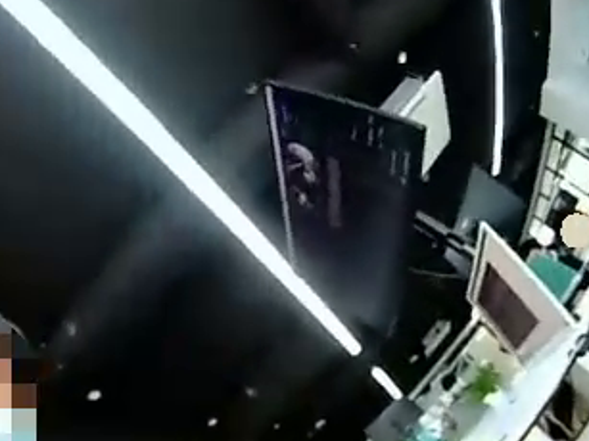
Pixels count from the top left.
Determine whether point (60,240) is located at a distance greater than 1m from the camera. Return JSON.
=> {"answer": true}
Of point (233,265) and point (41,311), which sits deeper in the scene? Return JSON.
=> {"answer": "point (233,265)"}
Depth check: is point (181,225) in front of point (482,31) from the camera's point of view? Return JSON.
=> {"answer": true}
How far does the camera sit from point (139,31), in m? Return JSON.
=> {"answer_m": 2.29}
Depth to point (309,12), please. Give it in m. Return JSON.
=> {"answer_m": 3.03}
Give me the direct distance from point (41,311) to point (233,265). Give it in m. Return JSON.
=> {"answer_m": 1.65}
